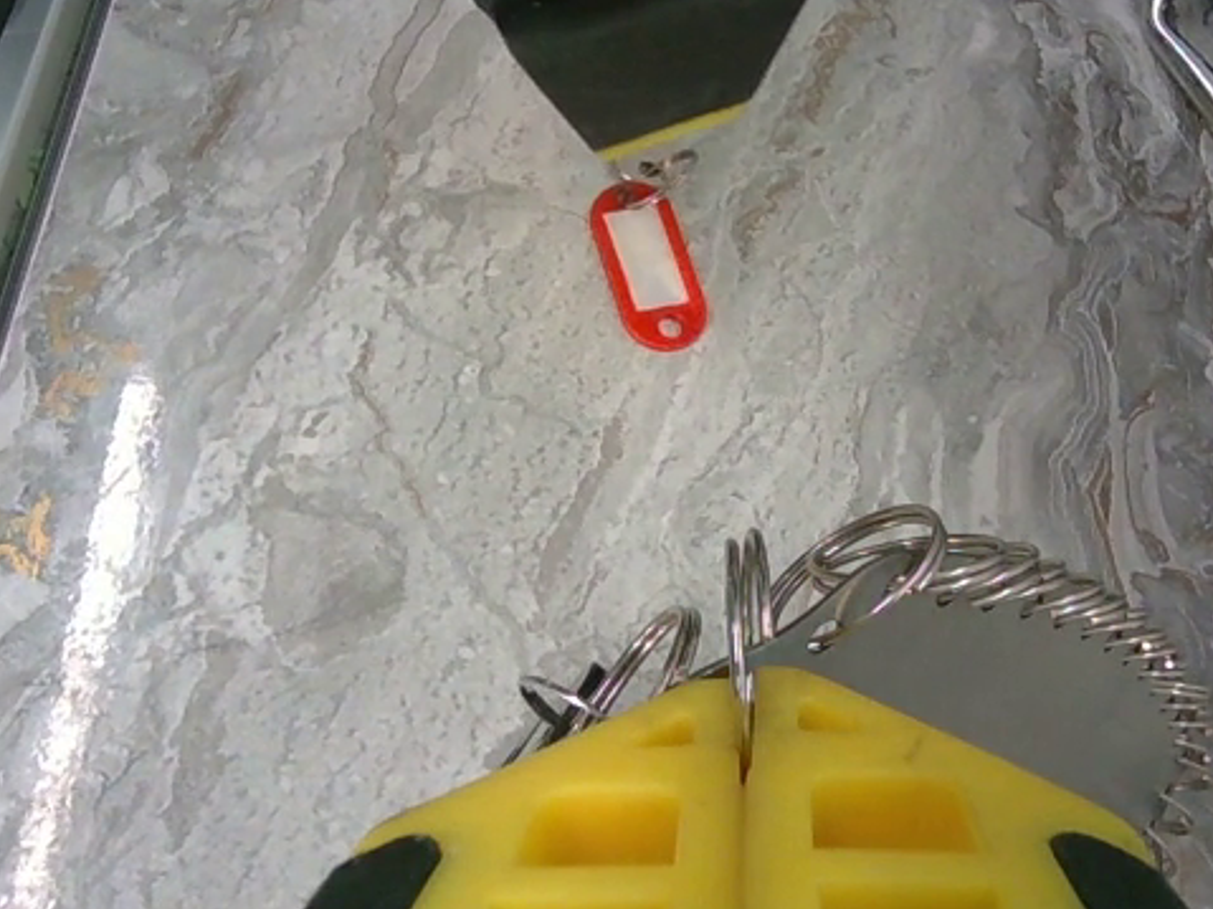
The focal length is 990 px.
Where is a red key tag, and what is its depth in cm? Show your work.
Location: (641, 249)
Endpoints: (609, 279), (686, 253)
Span in pixels = sqrt((686 - 609)^2 + (279 - 253)^2) = 81 px
True span ≈ 2.1 cm
Depth = focal length * true span / span in pixels = 990 * 2.1 / 81 = 25.7 cm
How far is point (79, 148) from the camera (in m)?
0.234
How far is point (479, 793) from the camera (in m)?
0.070
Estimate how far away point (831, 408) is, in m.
0.250
